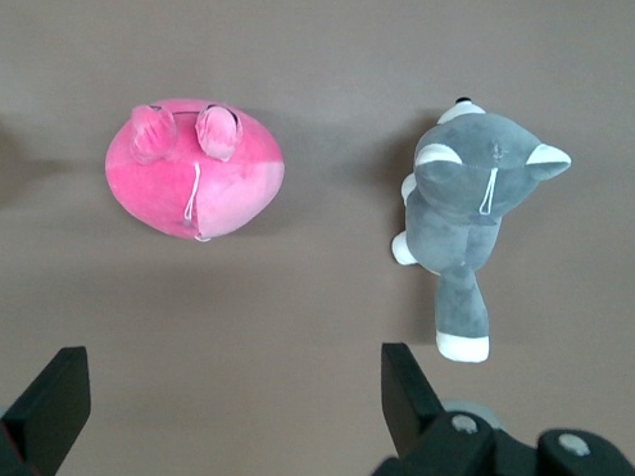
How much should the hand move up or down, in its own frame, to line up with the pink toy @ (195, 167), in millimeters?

It's 29 millimeters up.

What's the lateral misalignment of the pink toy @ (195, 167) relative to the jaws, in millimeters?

55 millimeters to the left, more or less.

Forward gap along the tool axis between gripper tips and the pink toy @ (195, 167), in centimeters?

Looks like 30.9 centimeters.

